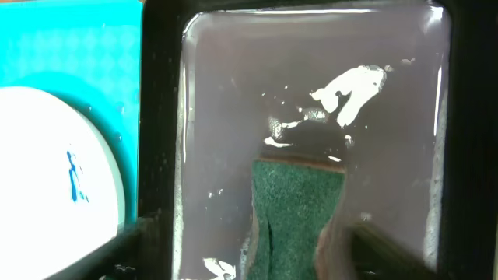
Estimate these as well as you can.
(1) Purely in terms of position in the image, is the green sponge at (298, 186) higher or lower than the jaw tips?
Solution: The green sponge at (298, 186) is higher in the image.
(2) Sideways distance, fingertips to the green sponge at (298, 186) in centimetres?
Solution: It's 2.9 centimeters right.
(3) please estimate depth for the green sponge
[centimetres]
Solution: 14.4 centimeters.
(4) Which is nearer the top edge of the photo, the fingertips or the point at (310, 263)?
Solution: The fingertips are closer to the top edge than the point at (310, 263).
